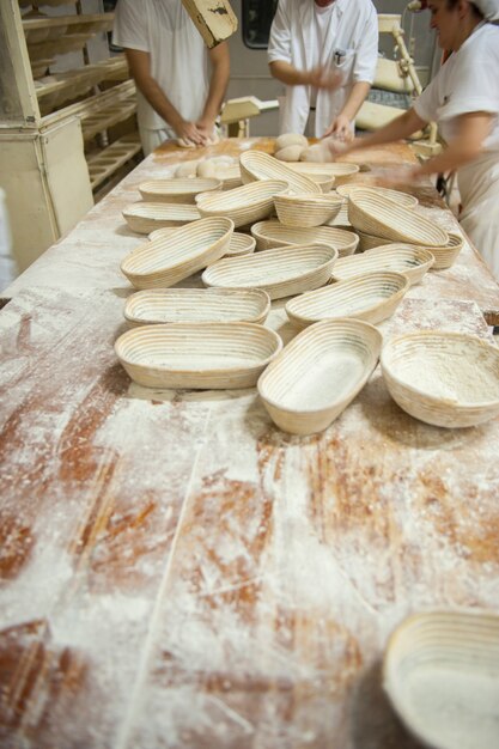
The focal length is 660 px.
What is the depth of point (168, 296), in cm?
130.6
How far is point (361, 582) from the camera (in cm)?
91.9
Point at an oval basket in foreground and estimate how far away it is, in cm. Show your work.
Pixel: (198, 354)
Edge pixels: (117, 355), (279, 351)
Apparent size = sqrt((279 - 117)**2 + (355 - 351)**2) = 162 px
Real size ~ 29.0 cm
Distance from the camera = focal length * real size / apparent size = 660 * 29.0 / 162 = 118.1 cm
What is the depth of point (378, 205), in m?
1.62
